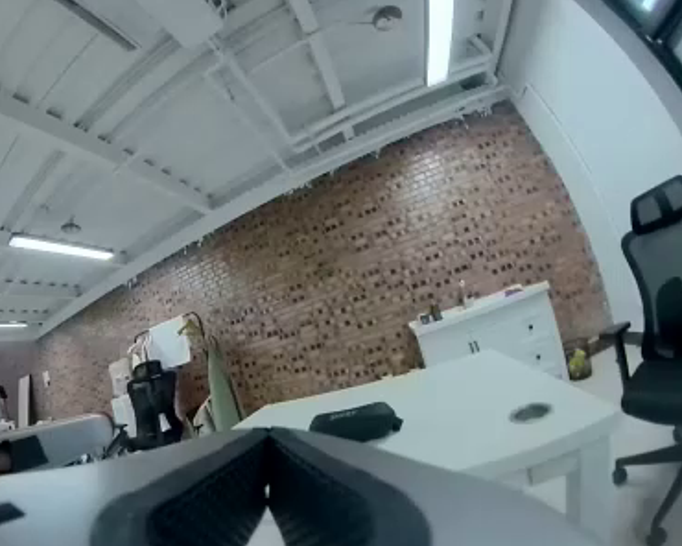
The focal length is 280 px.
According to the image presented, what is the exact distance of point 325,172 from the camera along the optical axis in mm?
2796

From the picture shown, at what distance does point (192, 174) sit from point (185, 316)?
60.22 inches

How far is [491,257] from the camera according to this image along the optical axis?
2.401 m

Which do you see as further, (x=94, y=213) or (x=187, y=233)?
(x=187, y=233)

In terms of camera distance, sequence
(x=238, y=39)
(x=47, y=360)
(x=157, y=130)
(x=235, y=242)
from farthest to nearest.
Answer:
(x=47, y=360), (x=235, y=242), (x=157, y=130), (x=238, y=39)

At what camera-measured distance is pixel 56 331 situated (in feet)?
11.870

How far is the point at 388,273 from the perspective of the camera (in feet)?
8.396

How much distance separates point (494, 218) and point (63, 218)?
434.9cm

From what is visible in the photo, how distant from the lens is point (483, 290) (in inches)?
93.62

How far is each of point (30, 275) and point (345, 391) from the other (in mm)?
4847

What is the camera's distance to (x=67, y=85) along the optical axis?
1.086 m

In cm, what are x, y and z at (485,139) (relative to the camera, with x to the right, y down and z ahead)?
(141.4, -125.3, 253.1)

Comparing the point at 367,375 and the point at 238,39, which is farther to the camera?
the point at 367,375

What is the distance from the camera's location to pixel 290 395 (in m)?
2.579

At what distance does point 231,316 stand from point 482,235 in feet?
8.431

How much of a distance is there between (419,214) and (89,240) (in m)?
3.878

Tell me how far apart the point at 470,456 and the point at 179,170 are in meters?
3.065

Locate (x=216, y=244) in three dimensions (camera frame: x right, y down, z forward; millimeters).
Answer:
(-1414, -349, 2983)

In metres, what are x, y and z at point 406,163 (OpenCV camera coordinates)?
(0.647, -1.037, 2.656)

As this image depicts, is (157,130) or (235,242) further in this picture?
(235,242)

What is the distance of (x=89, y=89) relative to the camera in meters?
1.219

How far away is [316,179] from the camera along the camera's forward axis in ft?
9.271

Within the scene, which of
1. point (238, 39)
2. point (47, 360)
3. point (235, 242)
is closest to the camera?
point (238, 39)
